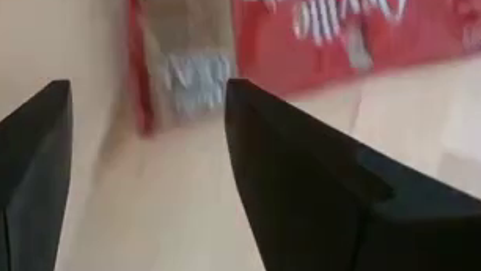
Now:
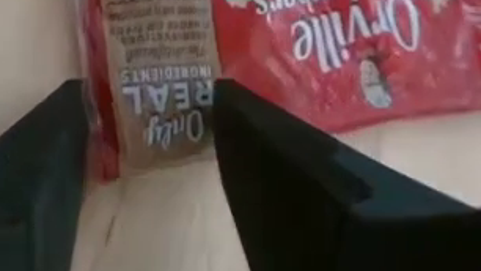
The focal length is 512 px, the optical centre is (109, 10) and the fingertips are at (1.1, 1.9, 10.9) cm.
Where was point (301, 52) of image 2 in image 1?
[299, 30]
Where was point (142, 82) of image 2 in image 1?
[172, 66]
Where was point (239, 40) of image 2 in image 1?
[250, 25]
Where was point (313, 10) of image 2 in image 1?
out of view
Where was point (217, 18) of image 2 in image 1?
[233, 9]
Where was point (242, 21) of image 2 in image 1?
[253, 9]
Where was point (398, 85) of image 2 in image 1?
[380, 49]
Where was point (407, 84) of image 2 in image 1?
[389, 47]
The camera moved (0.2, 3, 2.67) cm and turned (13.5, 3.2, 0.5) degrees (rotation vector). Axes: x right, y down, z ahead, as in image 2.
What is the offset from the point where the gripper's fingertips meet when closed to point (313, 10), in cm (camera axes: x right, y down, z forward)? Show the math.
Same point in image 1: out of view, so can't triangulate
Depth ~ 13.3 cm
Right of the camera = (x - centre x) * depth / focal length = (313 - 109) * 13.3 / 512 = 5.3 cm
Down from the camera = (y - centre y) * depth / focal length = (10 - 10) * 13.3 / 512 = 0.0 cm
From the fingertips = (right, down, depth) - fingertips = (5.3, 0.0, 13.3) - (1.1, 1.9, 10.9) = (4.2, -1.9, 2.4) cm
Between the fingers? no
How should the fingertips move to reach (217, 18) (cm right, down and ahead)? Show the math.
Same point in image 1: (233, 9)
Lens distortion: small
With the camera's turn undone = (233, 9) rotated by (-13.5, -3.2, -0.5) degrees = (206, 130)
Parallax in y = 130 - 18 = 112 px
Pixels from centre = 130 - 10 = 120 px
Depth = (focal length * move down - pixels from centre * move ahead) / parallax = (512 * 3 - 120 * 2.67) / 112 = (1536 - 320.4) / 112 = 1215.6 / 112 = 10.9 cm
Right of the camera = (x - centre x) * depth / focal length = (217 - 109) * 10.9 / 512 = 2.3 cm
Down from the camera = (y - centre y) * depth / focal length = (18 - 10) * 10.9 / 512 = 0.2 cm
From the fingertips = (right, down, depth) - fingertips = (2.3, 0.2, 10.9) - (1.1, 1.9, 10.9) = (1.2, -1.7, 0.0) cm
Between the fingers? maybe
